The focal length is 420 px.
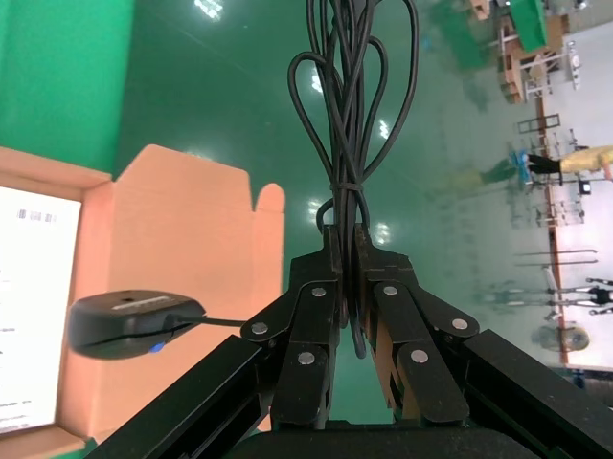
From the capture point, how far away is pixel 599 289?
4482mm

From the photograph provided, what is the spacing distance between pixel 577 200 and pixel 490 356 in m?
5.332

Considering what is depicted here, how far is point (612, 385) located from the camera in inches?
173.24

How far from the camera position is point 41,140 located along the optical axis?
40.7cm

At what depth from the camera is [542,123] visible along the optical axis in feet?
14.792

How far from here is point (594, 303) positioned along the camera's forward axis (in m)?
4.515

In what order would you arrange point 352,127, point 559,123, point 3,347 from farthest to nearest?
point 559,123 → point 3,347 → point 352,127

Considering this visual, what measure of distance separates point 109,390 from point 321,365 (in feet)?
1.163

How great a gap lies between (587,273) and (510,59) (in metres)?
2.543

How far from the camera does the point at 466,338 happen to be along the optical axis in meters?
0.094

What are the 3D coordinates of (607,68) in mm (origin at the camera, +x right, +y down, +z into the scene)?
(3111, -1667, 4190)

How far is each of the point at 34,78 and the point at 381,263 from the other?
0.429 meters

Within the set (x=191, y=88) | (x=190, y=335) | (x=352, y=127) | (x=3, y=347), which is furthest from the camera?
(x=191, y=88)

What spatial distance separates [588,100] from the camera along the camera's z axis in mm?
4309

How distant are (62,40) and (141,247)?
231mm

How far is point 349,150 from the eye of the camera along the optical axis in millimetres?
139

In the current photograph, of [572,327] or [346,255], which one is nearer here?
[346,255]

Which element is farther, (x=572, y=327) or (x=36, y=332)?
(x=572, y=327)

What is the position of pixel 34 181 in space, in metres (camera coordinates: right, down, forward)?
(-0.254, -0.045, 0.396)

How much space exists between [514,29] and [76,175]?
4.022 meters

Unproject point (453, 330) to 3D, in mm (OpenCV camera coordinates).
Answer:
(35, 24, 96)

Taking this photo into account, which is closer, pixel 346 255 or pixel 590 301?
pixel 346 255

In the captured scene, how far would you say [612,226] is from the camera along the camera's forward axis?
4353 mm
